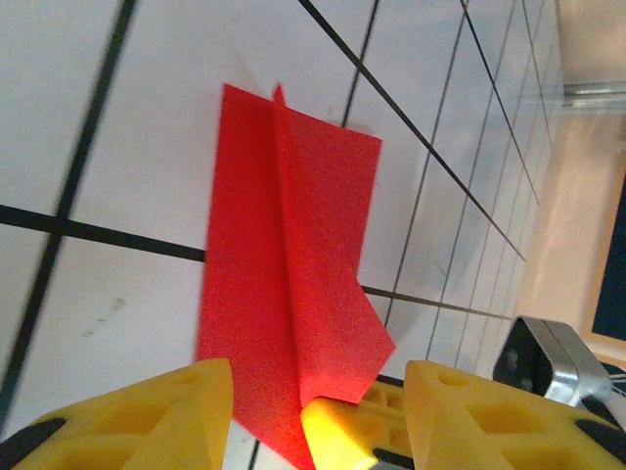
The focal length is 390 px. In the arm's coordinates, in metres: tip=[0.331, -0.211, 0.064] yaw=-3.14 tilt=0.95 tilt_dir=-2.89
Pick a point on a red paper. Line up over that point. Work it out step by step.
Red paper: pixel (288, 312)
Spot straight below the gripper: (182, 317)
Error right in the image ≈ 0.048 m
Error up in the image ≈ -0.016 m
Image right, in the arm's axes = (cos(yaw), sin(yaw)) = (cos(-3.14), sin(-3.14)) = (-1.000, -0.002)
Image up, in the arm's axes = (-sin(yaw), cos(yaw)) = (0.002, -1.000)
Move = error right × image right + error up × image up = 0.048 × (-1.000, -0.002) + (-0.016) × (0.002, -1.000) = (-0.048, 0.016) m
New position = tip + move = (0.331, -0.211) + (-0.048, 0.016) = (0.283, -0.195) m
Length of the move = √((-0.048)² + 0.016²) = 0.051 m
Lined up before the move (within 0.02 m)? 0.051 ≥ 0.02, so no
